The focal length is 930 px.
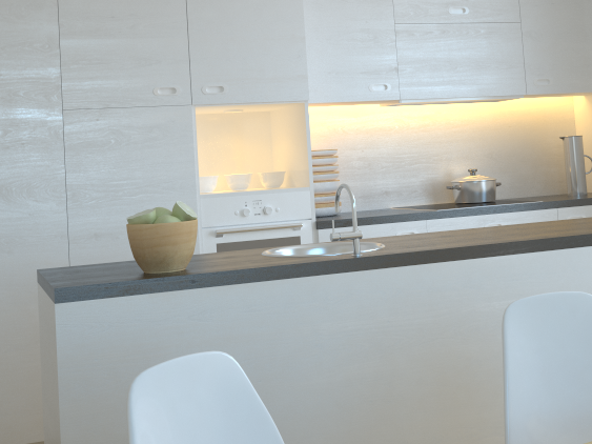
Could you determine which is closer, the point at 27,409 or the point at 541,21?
the point at 27,409

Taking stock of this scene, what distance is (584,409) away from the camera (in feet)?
7.04

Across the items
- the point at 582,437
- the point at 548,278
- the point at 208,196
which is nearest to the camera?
the point at 582,437

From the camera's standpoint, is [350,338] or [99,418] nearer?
[99,418]

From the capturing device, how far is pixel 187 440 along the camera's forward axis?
1688 mm

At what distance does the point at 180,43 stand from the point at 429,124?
5.80 feet

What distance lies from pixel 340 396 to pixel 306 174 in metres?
2.06

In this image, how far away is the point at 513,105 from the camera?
18.6 ft

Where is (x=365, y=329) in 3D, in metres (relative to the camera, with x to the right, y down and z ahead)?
(0.20, 0.31, 2.77)

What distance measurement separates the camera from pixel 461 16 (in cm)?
510

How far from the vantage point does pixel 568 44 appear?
210 inches

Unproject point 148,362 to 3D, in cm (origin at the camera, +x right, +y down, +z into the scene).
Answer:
(-39, 37, 256)

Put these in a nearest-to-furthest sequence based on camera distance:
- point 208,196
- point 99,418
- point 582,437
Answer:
point 582,437 < point 99,418 < point 208,196

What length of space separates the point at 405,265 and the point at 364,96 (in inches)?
88.8

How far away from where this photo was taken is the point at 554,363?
84.6 inches

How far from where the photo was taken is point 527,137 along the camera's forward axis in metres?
5.72

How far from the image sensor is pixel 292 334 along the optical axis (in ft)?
8.85

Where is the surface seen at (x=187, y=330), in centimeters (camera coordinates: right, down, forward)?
(-29, 29, 260)

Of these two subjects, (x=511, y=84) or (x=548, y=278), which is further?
(x=511, y=84)

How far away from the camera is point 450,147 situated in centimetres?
554

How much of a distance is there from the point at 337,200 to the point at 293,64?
1789 mm

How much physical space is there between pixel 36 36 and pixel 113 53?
0.35 m

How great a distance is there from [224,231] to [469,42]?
1.80 metres
